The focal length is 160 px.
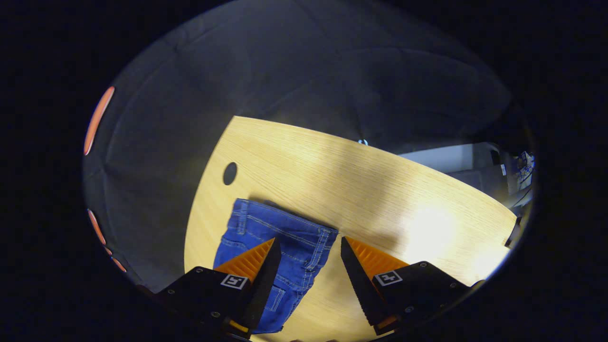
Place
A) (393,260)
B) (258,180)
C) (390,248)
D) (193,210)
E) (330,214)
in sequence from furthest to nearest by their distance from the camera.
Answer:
(193,210) → (258,180) → (330,214) → (390,248) → (393,260)

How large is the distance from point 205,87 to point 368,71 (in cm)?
47.5

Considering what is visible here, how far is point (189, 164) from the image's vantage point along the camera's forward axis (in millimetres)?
330

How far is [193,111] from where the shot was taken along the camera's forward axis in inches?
10.94

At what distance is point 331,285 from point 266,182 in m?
0.204

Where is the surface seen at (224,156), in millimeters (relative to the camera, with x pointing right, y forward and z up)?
(-199, 339, 50)

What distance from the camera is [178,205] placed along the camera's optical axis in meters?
0.325

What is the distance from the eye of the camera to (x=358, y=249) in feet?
0.362

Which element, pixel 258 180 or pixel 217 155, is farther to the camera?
pixel 217 155

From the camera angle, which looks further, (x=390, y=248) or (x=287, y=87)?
(x=287, y=87)

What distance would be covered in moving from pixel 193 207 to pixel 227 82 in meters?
0.421

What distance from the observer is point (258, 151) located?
0.280 meters

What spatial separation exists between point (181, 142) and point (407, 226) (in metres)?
0.483

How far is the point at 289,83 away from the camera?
408 millimetres

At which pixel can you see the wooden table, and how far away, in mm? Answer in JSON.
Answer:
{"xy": [380, 190], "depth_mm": 160}

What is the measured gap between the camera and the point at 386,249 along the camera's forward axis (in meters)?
0.135

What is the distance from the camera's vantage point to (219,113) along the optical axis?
1.136ft

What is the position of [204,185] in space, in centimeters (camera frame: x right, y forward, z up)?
(-27.4, 35.3, -3.3)
